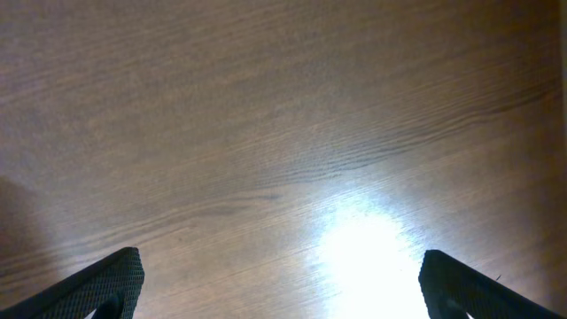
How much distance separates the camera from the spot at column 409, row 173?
Approximately 34.7 centimeters.
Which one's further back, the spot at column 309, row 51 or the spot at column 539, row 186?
The spot at column 539, row 186.
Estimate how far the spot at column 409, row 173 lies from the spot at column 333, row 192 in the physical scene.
Approximately 9.8 centimeters.
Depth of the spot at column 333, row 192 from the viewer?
Approximately 33.7 centimeters.
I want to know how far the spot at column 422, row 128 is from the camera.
Approximately 33.7 centimeters.
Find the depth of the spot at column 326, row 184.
Approximately 33.3 centimeters.
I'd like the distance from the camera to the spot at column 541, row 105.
Approximately 35.7 centimeters.
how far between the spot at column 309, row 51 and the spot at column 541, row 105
Approximately 30.6 centimeters.
